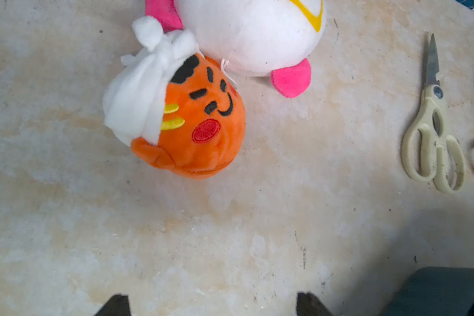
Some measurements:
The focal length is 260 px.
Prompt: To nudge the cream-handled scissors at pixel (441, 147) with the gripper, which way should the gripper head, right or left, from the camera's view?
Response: right

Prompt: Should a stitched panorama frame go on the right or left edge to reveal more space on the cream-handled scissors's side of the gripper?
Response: right

